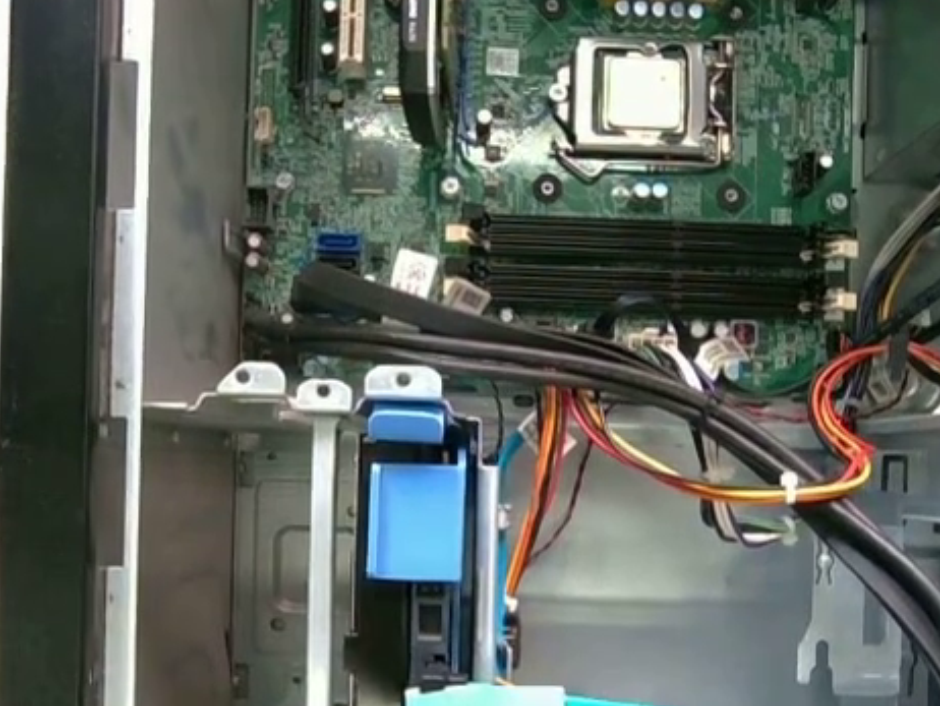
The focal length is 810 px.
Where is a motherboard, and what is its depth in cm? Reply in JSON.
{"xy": [578, 143], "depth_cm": 31.9}
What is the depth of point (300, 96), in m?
0.316
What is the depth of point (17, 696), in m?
0.163
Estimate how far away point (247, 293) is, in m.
0.318
